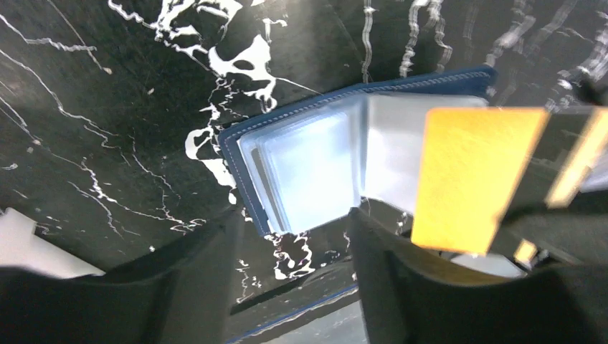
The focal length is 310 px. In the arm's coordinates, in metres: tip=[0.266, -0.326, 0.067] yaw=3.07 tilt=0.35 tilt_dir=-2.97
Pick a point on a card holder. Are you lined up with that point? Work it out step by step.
Card holder: at (315, 168)
Where the gripper would land: (272, 162)
Offset right in the picture ≈ 0.027 m
Offset up in the picture ≈ -0.014 m
Picture right, in the arm's axes = (cos(yaw), sin(yaw)) = (cos(3.07), sin(3.07)) = (-0.997, 0.072)
Picture up, in the arm's axes = (-sin(yaw), cos(yaw)) = (-0.072, -0.997)
Move = offset right · picture right + offset up · picture up = 0.027 · (-0.997, 0.072) + (-0.014) · (-0.072, -0.997) = (-0.026, 0.016) m
Target = tip + move = (0.266, -0.326) + (-0.026, 0.016) = (0.240, -0.310) m
Distance to move = √((-0.026)² + 0.016²) = 0.031 m
Lined up (within 0.02 m)? 0.031 ≥ 0.02, so no
